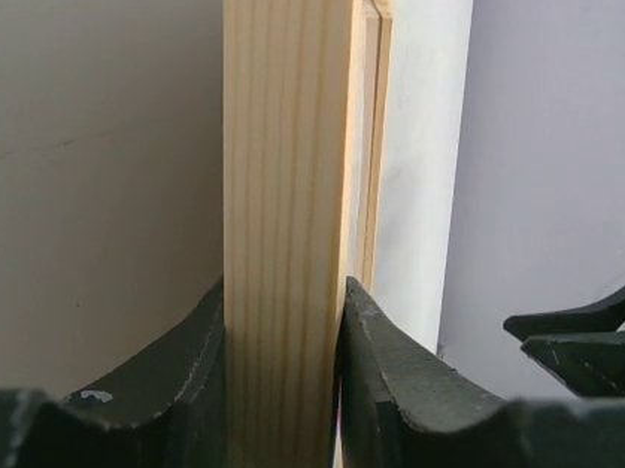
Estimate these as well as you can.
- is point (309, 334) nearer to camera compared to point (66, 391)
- yep
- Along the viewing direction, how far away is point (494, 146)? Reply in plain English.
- Its depth is about 82.2 centimetres.
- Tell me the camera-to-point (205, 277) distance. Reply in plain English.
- 24.4 centimetres.
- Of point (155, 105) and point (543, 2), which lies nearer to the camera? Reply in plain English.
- Point (155, 105) is nearer.
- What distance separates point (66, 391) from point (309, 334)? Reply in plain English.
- Just about 12.1 centimetres.
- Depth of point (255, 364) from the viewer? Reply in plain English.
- I'd say 10.5 centimetres.
